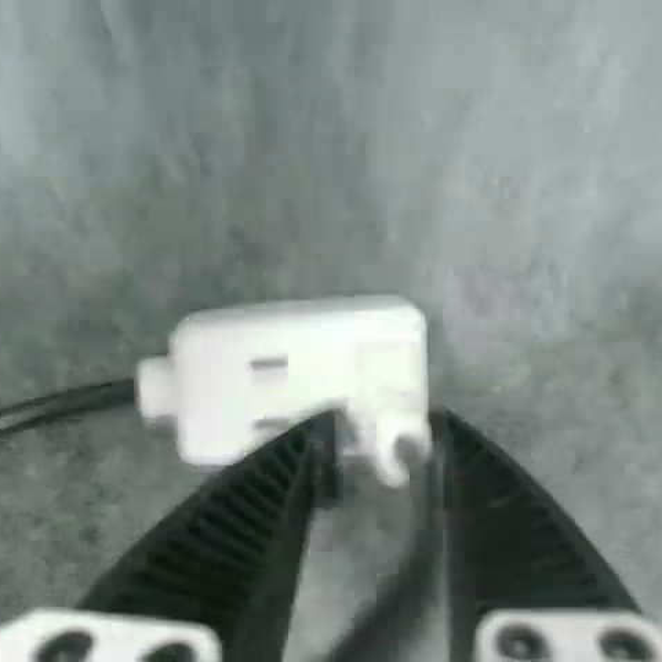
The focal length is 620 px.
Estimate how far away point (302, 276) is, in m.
0.141
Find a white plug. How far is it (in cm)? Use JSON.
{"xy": [295, 364], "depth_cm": 12.5}
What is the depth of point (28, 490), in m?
0.136
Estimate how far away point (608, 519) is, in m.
0.162
